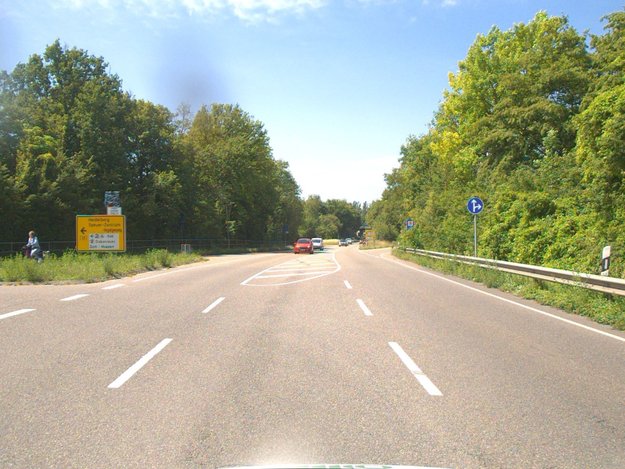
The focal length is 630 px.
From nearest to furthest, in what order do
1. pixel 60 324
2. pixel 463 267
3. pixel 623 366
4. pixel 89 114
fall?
pixel 623 366, pixel 60 324, pixel 463 267, pixel 89 114

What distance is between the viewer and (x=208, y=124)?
69132mm

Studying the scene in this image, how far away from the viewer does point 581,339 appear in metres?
9.35

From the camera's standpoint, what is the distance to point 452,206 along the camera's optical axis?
111 ft

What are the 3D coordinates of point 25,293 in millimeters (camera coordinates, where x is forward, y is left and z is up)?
(15754, 7181, -1409)

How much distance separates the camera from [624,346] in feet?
28.9

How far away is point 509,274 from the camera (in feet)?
58.8

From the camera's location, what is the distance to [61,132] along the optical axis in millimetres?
49000

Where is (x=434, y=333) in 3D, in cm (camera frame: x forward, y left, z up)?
(966, -186, -144)

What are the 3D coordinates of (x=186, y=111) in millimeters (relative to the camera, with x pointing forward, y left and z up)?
(63198, 12680, 11721)

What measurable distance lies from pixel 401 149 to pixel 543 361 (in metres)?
56.2

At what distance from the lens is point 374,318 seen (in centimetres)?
1151

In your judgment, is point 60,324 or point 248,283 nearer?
point 60,324

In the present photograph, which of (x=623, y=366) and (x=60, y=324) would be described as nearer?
(x=623, y=366)

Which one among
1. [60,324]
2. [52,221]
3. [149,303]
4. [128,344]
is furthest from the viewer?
[52,221]

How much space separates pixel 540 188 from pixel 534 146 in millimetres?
7365

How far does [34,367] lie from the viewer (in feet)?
22.8

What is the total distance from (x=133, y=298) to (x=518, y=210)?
15.6 metres

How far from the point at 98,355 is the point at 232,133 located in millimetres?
63117

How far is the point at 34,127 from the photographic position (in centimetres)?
4482

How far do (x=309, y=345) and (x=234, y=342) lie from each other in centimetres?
103

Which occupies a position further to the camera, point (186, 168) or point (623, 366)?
point (186, 168)

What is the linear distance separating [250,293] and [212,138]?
5288 centimetres
